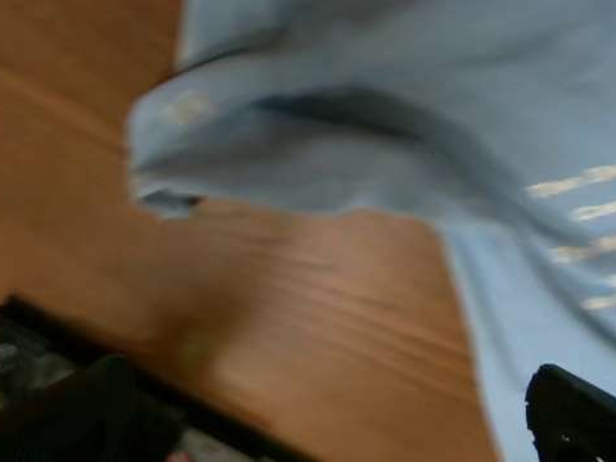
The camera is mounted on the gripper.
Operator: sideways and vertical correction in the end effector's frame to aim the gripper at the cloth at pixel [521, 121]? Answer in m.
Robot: Right 0.087 m, up 0.034 m.
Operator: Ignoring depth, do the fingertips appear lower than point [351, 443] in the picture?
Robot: No.
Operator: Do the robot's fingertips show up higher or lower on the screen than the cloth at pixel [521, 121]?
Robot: Lower.
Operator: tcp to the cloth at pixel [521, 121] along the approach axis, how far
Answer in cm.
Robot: 12.4 cm.
